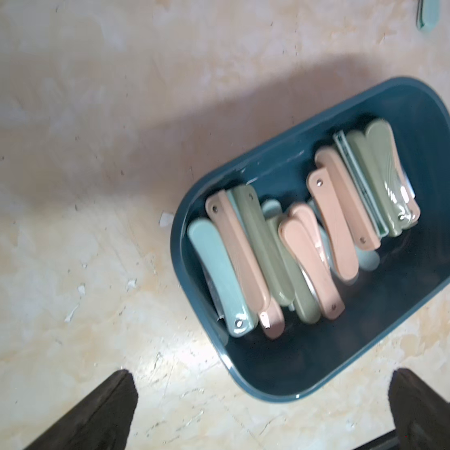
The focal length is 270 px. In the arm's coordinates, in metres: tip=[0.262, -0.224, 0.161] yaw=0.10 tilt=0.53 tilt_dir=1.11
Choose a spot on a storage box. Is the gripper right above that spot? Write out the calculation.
Storage box: pixel (414, 286)
Going straight down, the gripper lands at: (211, 302)
Offset right in the picture ≈ 0.176 m
Offset up in the picture ≈ 0.004 m
Picture right, in the arm's axes = (cos(yaw), sin(yaw)) = (cos(0.10), sin(0.10)) = (0.995, 0.100)
Picture up, in the arm's axes = (-sin(yaw), cos(yaw)) = (-0.100, 0.995)
Move = offset right · picture right + offset up · picture up = 0.176 · (0.995, 0.100) + 0.004 · (-0.100, 0.995) = (0.175, 0.022) m
New position = tip + move = (0.262, -0.224) + (0.175, 0.022) = (0.437, -0.202) m
Length of the move = √(0.175² + 0.022²) = 0.176 m
Lined up (within 0.02 m)? 0.176 ≥ 0.02, so no
